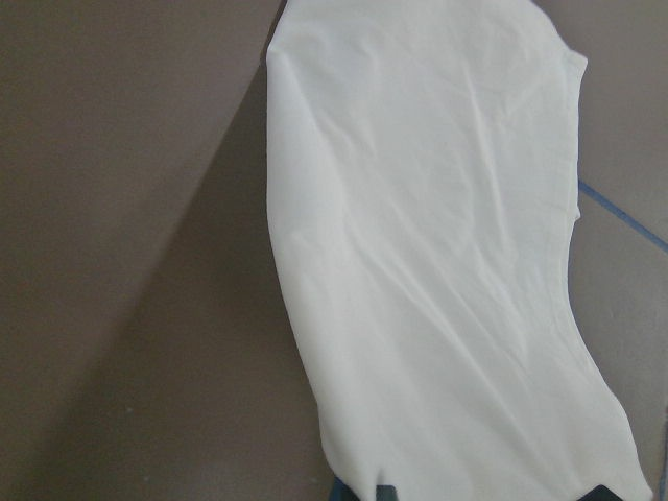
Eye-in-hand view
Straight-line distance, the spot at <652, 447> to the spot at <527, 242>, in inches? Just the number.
10.4
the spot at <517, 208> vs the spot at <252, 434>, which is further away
spot at <517, 208>
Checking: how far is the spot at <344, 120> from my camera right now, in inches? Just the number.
12.4
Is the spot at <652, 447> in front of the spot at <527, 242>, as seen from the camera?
No
